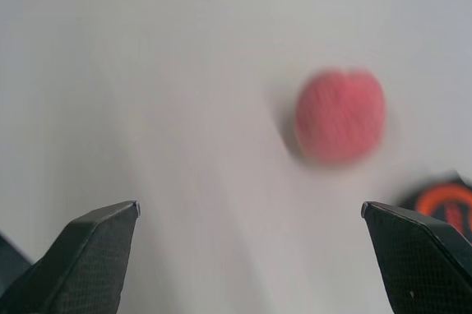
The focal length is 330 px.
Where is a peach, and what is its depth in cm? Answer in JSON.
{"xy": [340, 115], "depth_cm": 19.5}
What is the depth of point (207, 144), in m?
0.253
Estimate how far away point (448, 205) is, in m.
0.196
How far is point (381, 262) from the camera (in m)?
0.092
